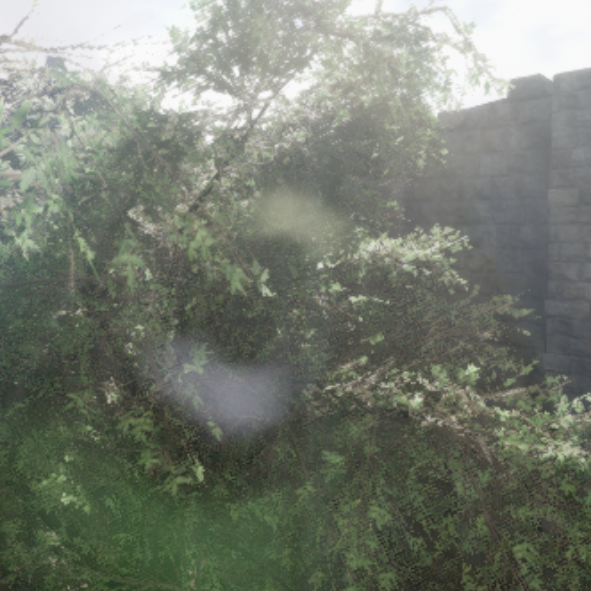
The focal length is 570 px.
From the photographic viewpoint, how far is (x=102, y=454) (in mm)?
3170

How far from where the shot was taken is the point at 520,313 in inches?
326

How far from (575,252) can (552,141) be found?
2033 millimetres

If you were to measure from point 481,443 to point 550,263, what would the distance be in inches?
318

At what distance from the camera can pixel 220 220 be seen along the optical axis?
219 cm

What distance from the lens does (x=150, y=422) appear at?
2071 mm

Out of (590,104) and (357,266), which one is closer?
(357,266)

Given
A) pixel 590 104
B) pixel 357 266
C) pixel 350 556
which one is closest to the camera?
pixel 350 556

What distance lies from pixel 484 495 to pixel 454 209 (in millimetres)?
9700

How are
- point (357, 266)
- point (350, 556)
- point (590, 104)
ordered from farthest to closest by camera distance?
point (590, 104), point (357, 266), point (350, 556)

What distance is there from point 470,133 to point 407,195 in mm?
1768

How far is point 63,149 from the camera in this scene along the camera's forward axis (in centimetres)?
169

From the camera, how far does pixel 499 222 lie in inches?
456

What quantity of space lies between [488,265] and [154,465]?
9563 mm

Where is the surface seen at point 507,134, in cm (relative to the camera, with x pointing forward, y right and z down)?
(1141, 412, -315)

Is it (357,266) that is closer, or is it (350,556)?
(350,556)

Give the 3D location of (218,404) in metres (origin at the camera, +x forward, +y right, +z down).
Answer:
(4.01, -0.55, 0.77)

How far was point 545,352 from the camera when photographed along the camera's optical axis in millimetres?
10760

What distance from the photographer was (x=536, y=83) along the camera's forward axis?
36.0 ft

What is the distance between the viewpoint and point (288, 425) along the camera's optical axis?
11.4ft

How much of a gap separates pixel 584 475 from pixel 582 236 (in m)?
7.89

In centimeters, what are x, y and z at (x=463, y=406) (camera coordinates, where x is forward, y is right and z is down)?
(447, 127, 85)
